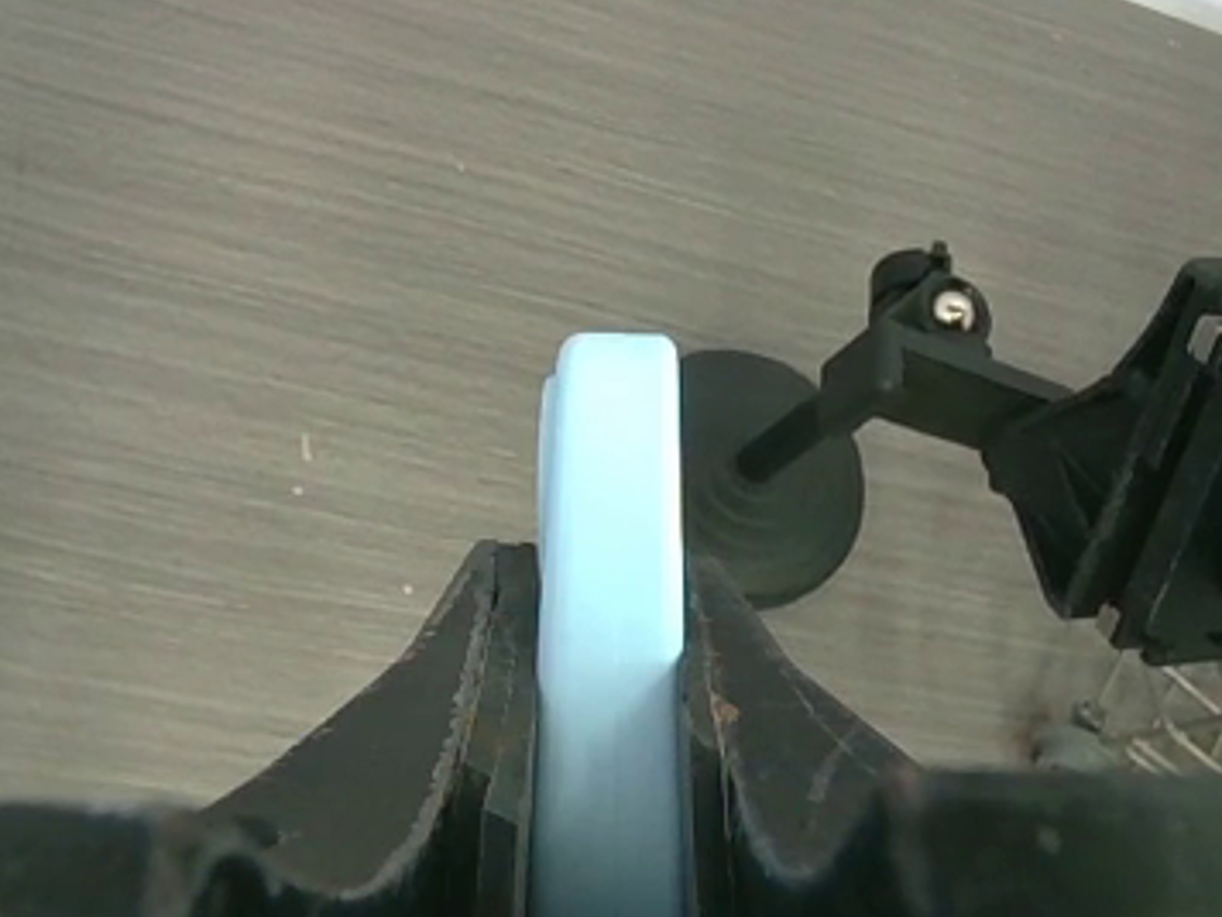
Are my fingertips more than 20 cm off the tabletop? yep
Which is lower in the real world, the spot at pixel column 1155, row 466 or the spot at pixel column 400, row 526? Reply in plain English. It's the spot at pixel column 400, row 526.
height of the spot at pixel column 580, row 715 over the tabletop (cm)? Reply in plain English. Its height is 40 cm.
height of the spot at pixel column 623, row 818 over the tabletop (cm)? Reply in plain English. It's 40 cm up.
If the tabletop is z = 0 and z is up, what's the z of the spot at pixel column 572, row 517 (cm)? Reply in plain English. It's 39 cm up.
